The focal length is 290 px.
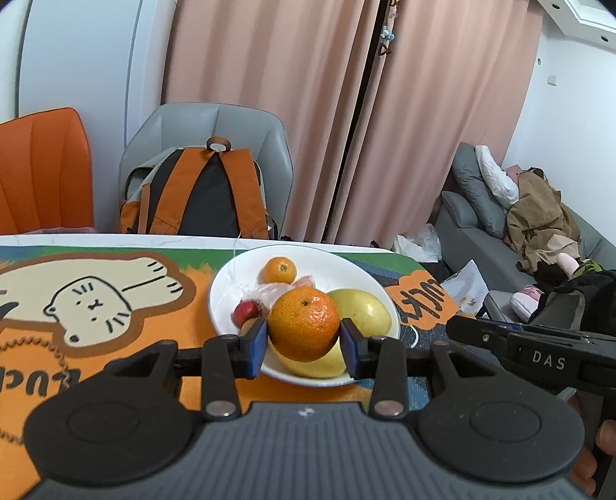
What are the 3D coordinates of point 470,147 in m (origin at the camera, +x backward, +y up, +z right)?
(-1.760, 0.807, 1.228)

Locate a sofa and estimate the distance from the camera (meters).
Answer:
(500, 215), 1.617 meters

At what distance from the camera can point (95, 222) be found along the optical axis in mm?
843

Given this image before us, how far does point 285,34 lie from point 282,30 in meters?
0.024

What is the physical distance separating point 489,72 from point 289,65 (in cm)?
139.7

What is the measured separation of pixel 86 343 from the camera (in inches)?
8.65

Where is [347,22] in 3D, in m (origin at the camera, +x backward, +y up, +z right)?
(-1.049, 1.150, 0.206)

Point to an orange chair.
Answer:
(42, 173)

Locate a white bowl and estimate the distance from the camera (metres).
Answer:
[226,286], 0.300 metres

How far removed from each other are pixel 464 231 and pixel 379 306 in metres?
1.704

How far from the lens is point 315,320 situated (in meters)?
0.134

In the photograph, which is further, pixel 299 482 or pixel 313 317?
pixel 313 317

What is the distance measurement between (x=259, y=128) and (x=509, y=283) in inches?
57.53

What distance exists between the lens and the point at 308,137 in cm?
142.0

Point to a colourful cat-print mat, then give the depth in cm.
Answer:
[96,303], 26.4 cm

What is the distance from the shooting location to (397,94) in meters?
1.328

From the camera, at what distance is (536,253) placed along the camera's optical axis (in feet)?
4.463

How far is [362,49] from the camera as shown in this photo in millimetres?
1138

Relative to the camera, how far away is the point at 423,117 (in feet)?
4.769

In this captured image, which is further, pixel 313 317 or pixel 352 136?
pixel 352 136

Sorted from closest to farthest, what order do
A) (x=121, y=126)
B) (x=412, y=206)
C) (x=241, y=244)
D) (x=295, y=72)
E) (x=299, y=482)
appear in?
(x=299, y=482) → (x=241, y=244) → (x=121, y=126) → (x=295, y=72) → (x=412, y=206)
